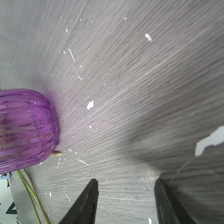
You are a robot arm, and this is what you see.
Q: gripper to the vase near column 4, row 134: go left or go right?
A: Left, no doubt.
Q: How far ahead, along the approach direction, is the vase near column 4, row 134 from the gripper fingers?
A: Estimated 5.3 cm.
